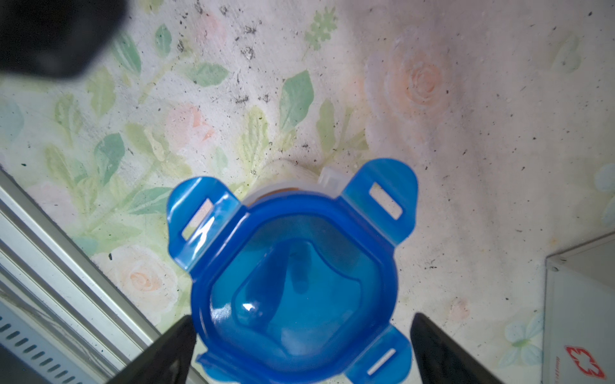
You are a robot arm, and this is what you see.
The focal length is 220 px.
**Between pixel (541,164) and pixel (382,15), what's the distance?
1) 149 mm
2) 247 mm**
2)

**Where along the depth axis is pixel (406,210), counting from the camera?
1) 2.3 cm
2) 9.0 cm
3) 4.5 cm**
2)

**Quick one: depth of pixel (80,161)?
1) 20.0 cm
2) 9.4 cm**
1)

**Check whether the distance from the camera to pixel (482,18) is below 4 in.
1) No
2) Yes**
1)

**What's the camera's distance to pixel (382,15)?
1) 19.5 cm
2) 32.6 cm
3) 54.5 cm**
1)

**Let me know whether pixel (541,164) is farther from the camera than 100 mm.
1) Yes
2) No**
1)

